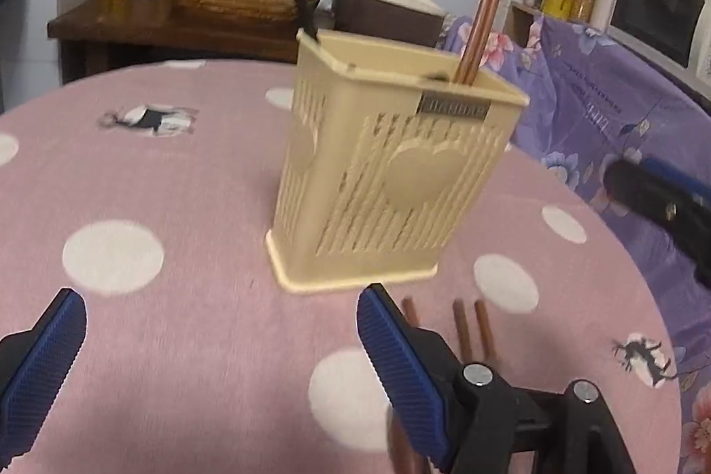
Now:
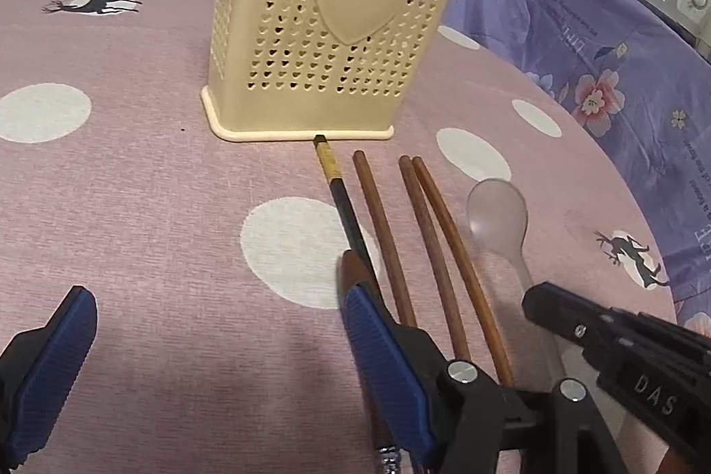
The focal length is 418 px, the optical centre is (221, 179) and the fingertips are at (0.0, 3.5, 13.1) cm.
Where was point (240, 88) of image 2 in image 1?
[308, 254]
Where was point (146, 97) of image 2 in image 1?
[214, 242]
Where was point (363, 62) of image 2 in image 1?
[418, 223]
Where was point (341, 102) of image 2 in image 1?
[395, 255]
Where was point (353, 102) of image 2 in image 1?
[405, 254]
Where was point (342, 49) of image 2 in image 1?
[401, 215]
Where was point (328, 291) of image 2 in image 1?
[380, 436]
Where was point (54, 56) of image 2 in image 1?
[118, 186]
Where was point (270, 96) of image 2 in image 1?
[333, 258]
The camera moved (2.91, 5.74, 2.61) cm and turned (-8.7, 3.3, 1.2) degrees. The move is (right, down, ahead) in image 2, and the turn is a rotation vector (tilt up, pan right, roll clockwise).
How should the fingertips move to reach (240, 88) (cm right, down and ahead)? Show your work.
In image 1: (308, 254)
Lens distortion: small
With the camera's turn undone = (308, 254) rotated by (8.7, -3.3, -1.2) degrees = (283, 188)
Disparity in y = 188 − 88 = 100 px
Pixels from centre = 188 − 179 = 9 px
Depth = (focal length × move down − pixels from centre × move ahead) / disparity = (418 × 5.74 − 9 × 2.61) / 100 = (2399.32 − 23.49) / 100 = 2375.83 / 100 = 23.8 cm
Right of the camera = (x − centre x) × depth / focal length = (240 − 221) × 23.8 / 418 = 1.1 cm
Down from the camera = (y − centre y) × depth / focal length = (88 − 179) × 23.8 / 418 = -5.2 cm
Offset = (right, down, depth) − fingertips = (1.1, -5.2, 23.8) − (0.0, 3.5, 13.1) = (1.1, -8.7, 10.7) cm
If I closed now, would that point be between the fingertips? no
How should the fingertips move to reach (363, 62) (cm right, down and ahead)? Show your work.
In image 1: (418, 223)
Lens distortion: too large to triangulate
Depth ≈ 23.4 cm
Right of the camera ≈ 8.5 cm
Down from the camera ≈ -7.0 cm
Offset = (right, down, depth) − fingertips = (8.5, -7.0, 23.4) − (0.0, 3.5, 13.1) = (8.5, -10.5, 10.3) cm
If I closed now, would that point be between the fingertips? no
